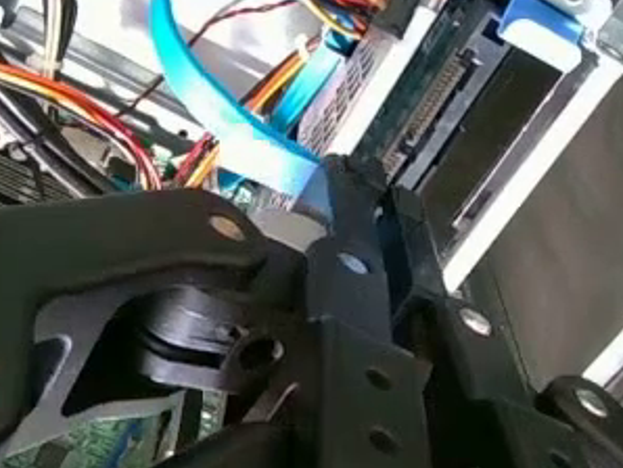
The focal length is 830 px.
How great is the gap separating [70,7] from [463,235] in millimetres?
155

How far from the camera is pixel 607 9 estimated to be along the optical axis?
0.164 meters

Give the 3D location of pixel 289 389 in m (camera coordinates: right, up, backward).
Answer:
(-0.003, -0.019, -0.098)

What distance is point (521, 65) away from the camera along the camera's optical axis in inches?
6.99

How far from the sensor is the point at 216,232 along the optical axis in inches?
4.35

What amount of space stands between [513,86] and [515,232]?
15.2 cm

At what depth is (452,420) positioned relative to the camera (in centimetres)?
10.8

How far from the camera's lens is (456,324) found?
125 millimetres

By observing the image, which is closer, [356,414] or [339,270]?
[356,414]

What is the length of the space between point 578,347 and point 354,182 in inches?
4.93

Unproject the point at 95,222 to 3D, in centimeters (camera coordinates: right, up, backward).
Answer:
(-2.6, 0.1, -10.0)

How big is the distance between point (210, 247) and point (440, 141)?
9.3 cm

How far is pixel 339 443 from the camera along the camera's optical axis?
81 millimetres

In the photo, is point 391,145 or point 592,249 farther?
point 592,249

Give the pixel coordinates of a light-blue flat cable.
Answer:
[205, 97]

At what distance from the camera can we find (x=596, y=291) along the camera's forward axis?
0.826 feet

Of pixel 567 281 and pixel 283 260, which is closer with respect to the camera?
pixel 283 260

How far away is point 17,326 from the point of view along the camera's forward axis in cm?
7.9
